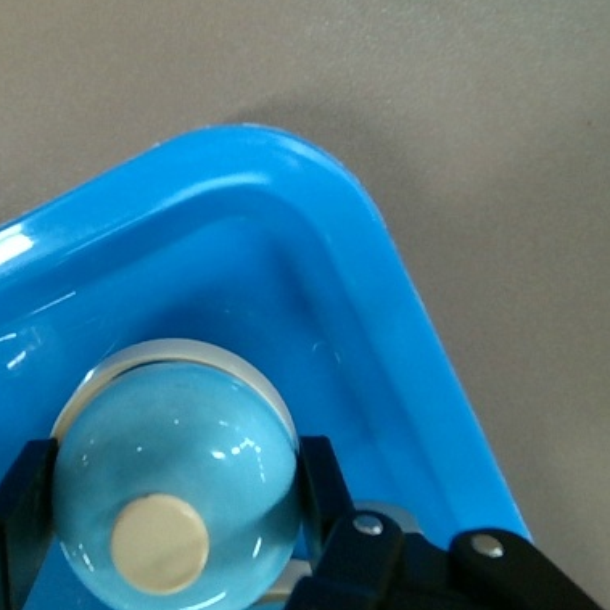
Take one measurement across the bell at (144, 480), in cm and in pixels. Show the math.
Real span ≈ 5.1 cm
Edge pixels: (53, 480), (295, 480)
Apparent span = 295 − 53 = 242 px
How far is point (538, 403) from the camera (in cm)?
17.5
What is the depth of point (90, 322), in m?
0.179
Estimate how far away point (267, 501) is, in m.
0.125
